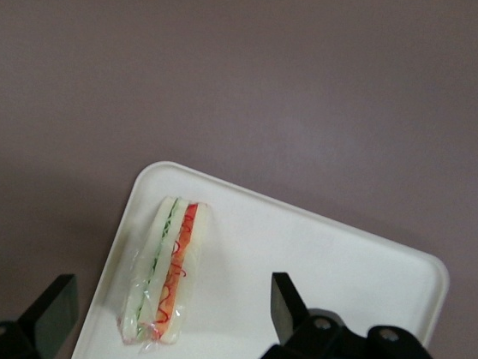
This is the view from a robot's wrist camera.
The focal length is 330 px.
**Question:** Would you say the sandwich at 164,272 is left or right of the gripper? Tell me briefly.
**Answer:** From what I can see, left.

**Question:** Fingertips: closer than 0.37 m to the cream tray at 311,256? Write 1 for yes and 0 for no.
**Answer:** 1

